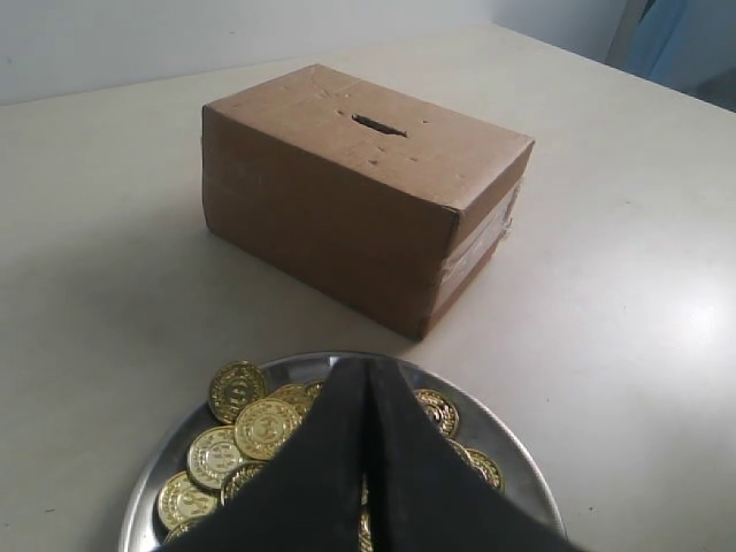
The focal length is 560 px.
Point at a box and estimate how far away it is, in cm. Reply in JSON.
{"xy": [346, 219], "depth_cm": 35.6}
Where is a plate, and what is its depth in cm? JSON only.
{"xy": [519, 459], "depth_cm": 30.2}
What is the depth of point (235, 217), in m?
0.418
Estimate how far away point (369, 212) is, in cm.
34.4
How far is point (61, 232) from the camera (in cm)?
42.5
